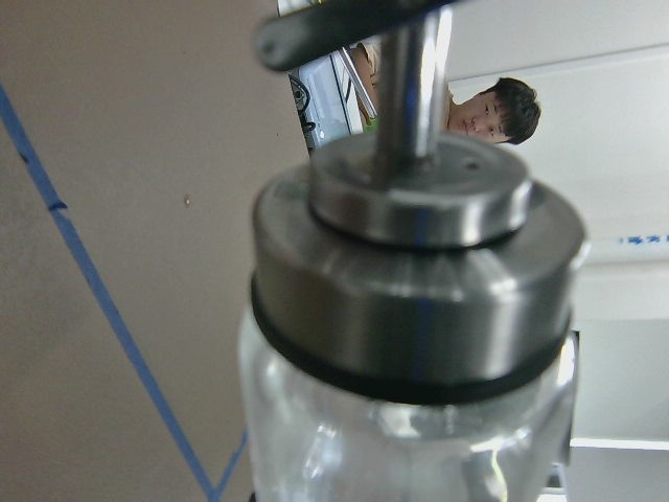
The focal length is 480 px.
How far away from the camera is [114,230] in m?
0.321

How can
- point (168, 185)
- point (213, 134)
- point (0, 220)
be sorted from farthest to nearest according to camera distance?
point (213, 134), point (168, 185), point (0, 220)

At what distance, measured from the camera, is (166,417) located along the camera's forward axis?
0.355 m

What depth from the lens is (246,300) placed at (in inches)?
18.71

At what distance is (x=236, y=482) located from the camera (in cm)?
43.4

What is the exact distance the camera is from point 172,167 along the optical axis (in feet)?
1.259

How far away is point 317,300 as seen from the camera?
281 mm

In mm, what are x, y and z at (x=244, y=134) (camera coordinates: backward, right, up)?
(-496, -94, 118)

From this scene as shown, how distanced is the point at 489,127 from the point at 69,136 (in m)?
1.453

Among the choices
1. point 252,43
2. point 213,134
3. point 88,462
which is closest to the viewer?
point 88,462

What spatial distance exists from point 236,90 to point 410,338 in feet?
1.095

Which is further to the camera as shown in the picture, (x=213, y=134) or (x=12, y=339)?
(x=213, y=134)

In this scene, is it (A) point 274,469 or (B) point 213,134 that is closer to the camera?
(A) point 274,469

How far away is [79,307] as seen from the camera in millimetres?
290

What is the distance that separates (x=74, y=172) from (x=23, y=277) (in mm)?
73

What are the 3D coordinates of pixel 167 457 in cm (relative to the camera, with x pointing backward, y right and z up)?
(-35.3, -12.3, -15.2)

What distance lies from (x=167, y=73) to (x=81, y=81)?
9.4 cm

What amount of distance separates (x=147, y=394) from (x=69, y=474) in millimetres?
72

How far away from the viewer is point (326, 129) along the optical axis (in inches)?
37.56

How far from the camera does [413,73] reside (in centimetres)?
26.1

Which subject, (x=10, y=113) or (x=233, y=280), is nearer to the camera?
(x=10, y=113)

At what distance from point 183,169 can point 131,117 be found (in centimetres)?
6.4

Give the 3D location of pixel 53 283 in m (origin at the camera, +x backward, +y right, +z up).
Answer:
(-0.275, -0.161, -0.020)
